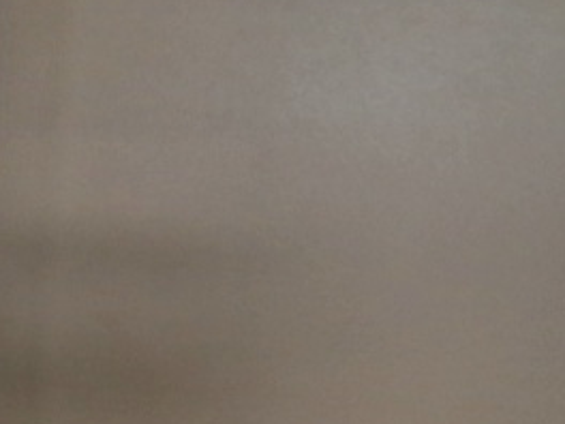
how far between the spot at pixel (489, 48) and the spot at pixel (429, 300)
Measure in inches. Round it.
Around 7 in.
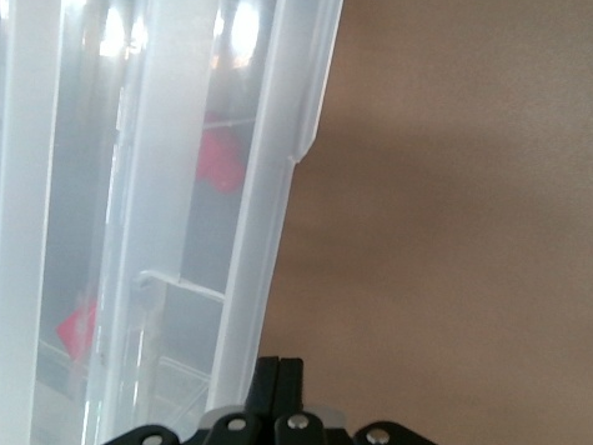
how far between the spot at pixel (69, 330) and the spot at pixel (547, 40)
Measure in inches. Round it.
Around 11 in.
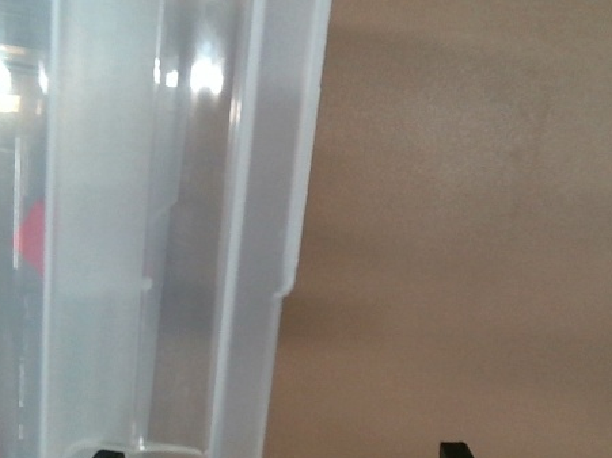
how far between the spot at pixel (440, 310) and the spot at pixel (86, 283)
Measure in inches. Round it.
Around 8 in.
